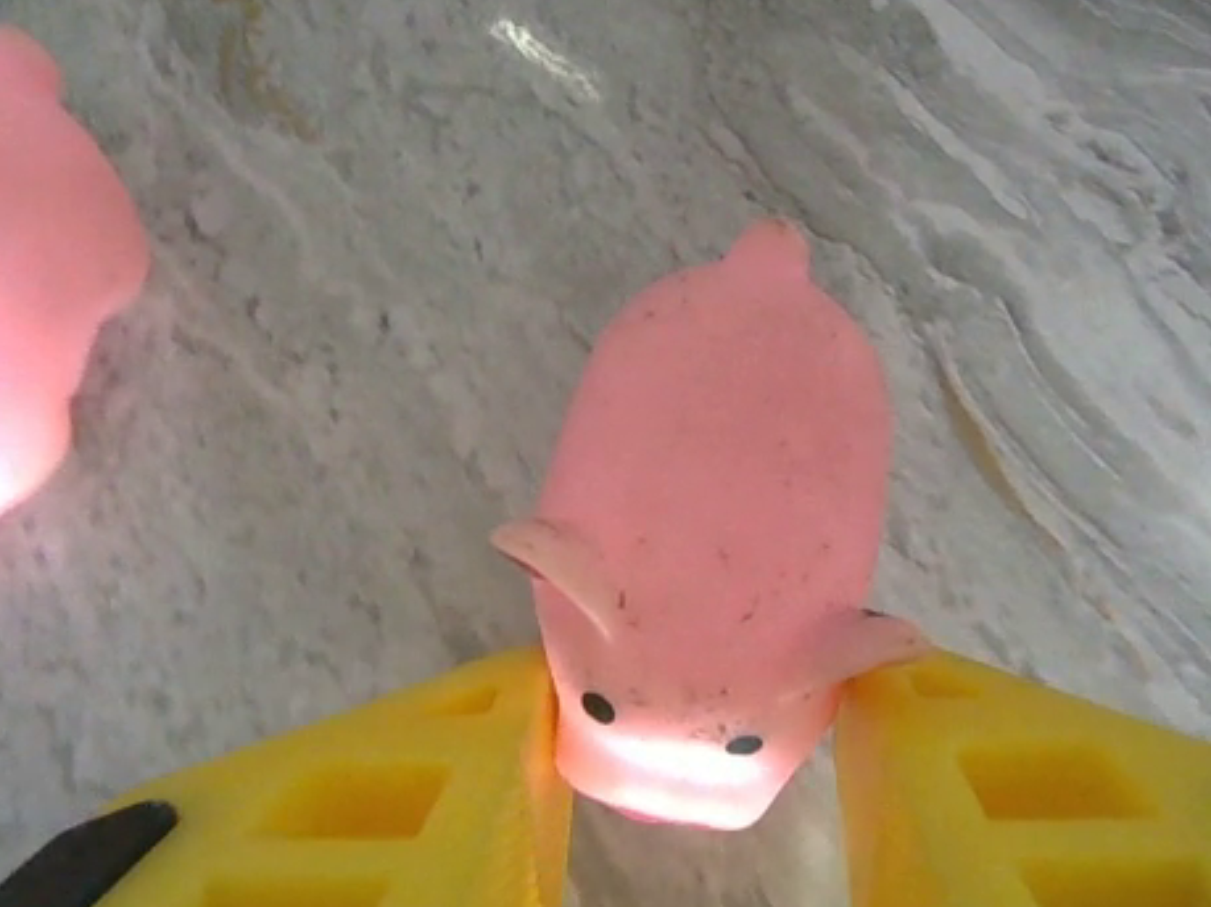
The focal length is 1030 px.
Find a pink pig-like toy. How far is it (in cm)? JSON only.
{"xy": [711, 489], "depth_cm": 8.1}
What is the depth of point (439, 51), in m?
0.124
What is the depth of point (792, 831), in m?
0.097
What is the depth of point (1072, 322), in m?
0.120
